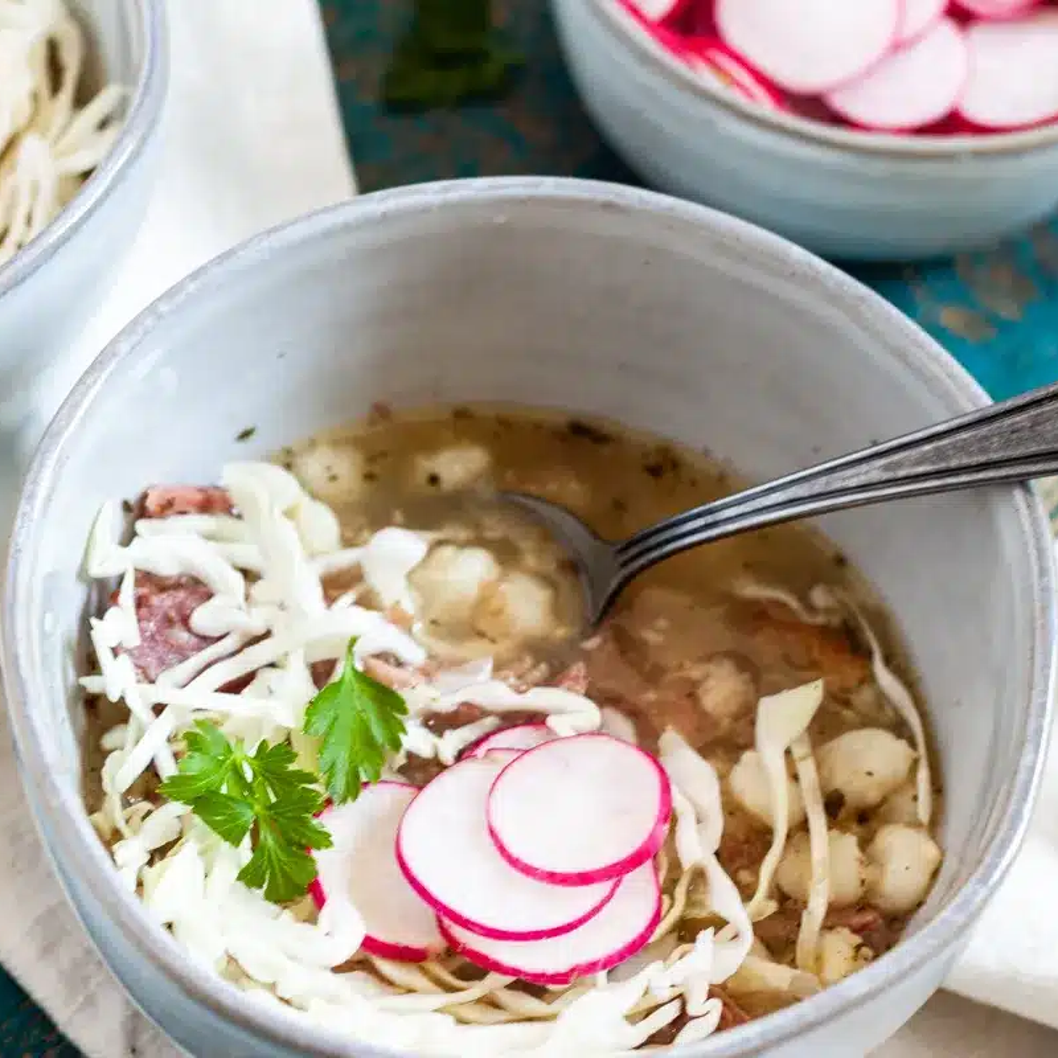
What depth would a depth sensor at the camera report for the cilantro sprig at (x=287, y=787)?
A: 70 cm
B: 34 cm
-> B
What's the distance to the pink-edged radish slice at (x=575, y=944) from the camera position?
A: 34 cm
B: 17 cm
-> A
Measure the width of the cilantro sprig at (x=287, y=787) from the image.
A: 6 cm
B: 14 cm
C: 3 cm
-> C
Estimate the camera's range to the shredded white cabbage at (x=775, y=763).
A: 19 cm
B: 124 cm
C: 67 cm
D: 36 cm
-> D
